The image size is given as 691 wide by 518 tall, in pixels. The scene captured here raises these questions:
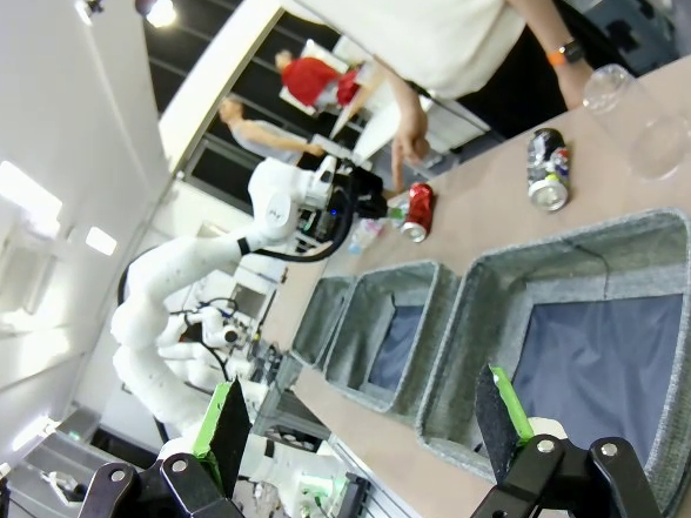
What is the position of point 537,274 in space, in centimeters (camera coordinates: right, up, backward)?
(21.4, -1.6, -44.8)

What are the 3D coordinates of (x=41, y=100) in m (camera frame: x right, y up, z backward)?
(-1.782, 0.955, -1.969)

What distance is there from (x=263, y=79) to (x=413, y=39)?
531.3 centimetres

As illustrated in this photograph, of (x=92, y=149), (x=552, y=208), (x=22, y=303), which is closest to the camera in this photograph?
(x=552, y=208)

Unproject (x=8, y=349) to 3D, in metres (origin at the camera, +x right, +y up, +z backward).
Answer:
(-2.700, -0.705, -2.645)

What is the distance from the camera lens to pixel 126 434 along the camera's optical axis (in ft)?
16.689

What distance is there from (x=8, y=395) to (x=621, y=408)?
4194mm

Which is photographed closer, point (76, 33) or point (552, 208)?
point (552, 208)

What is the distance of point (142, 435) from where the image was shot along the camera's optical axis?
515.2 centimetres

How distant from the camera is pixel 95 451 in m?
4.037

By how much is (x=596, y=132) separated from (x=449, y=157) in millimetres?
2956

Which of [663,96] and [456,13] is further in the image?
[456,13]

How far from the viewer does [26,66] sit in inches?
64.87

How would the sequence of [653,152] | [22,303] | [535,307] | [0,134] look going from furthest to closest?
[22,303] → [0,134] → [535,307] → [653,152]

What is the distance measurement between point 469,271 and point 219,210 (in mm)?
6238

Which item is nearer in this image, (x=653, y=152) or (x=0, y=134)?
(x=653, y=152)

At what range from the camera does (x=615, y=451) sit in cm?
8.0

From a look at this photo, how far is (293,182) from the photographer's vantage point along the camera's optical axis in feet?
3.092

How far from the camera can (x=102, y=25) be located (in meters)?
2.184

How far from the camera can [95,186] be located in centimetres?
343.7

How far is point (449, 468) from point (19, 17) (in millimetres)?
2363

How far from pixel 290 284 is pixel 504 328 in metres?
2.214

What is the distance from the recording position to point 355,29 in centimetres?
73.3
